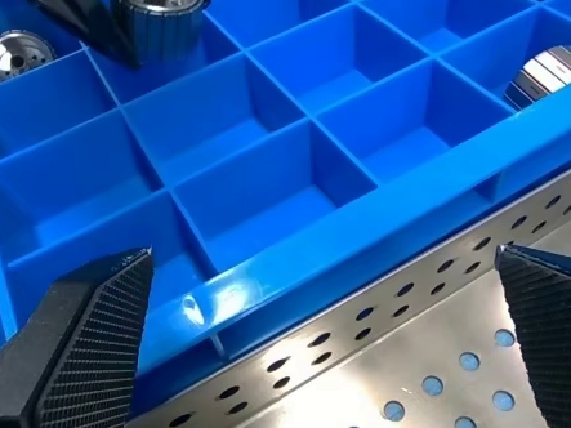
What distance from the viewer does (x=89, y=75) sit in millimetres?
229

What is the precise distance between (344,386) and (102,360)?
118 mm

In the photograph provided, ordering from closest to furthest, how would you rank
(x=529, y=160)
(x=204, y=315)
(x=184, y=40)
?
(x=204, y=315), (x=529, y=160), (x=184, y=40)

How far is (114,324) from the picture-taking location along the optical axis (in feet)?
0.263

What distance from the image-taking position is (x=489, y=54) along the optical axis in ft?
0.716

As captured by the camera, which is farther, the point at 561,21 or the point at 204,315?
the point at 561,21

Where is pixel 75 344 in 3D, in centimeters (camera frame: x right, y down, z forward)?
(-2.8, 1.8, 6.7)

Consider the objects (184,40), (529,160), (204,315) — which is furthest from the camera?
(184,40)

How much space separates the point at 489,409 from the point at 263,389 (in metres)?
0.075

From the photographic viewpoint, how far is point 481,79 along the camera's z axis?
225 millimetres

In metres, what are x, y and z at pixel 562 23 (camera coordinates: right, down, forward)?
(0.114, -0.078, 0.210)

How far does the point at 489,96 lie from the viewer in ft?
0.617

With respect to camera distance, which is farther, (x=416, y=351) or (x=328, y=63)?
(x=328, y=63)

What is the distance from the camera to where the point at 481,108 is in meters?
0.193

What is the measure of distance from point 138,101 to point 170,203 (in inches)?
2.11

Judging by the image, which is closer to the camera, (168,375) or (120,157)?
(168,375)

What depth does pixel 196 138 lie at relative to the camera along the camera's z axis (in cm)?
22.9

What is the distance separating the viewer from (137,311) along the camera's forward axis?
9.3 centimetres

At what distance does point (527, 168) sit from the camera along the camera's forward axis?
0.164 metres

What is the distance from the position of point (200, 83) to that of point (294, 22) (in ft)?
0.282

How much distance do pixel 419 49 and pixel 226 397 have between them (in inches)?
6.00

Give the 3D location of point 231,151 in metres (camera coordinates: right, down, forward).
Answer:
(-0.025, -0.028, 0.229)
